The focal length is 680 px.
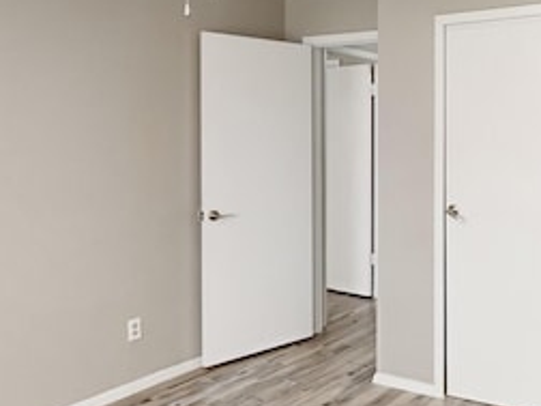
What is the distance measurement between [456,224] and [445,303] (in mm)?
435

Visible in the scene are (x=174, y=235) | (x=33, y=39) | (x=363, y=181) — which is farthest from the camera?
(x=363, y=181)

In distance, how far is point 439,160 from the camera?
3.55 metres

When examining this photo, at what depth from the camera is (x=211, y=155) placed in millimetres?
4033

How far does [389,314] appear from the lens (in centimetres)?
383

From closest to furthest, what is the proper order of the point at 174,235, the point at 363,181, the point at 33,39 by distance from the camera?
the point at 33,39 < the point at 174,235 < the point at 363,181

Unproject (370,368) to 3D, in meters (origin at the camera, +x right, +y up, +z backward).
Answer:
(0.61, -0.97, -4.12)

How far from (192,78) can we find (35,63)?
3.20 ft

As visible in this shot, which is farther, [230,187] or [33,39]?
[230,187]

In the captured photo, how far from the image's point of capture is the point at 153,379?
3.95m

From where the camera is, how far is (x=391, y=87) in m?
3.68

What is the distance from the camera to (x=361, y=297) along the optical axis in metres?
5.88

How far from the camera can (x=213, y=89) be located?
4001mm

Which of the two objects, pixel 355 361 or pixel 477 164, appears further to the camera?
pixel 355 361

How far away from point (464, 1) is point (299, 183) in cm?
164

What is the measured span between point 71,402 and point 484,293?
6.99 ft

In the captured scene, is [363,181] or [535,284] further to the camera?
[363,181]

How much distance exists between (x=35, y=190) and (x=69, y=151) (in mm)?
251

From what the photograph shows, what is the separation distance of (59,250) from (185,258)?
0.82 m

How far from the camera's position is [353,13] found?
428 cm

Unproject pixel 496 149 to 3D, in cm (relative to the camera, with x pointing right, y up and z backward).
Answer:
(116, 28, -336)

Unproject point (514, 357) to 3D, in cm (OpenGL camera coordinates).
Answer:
(125, -78, -344)

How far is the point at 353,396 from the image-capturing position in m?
3.72
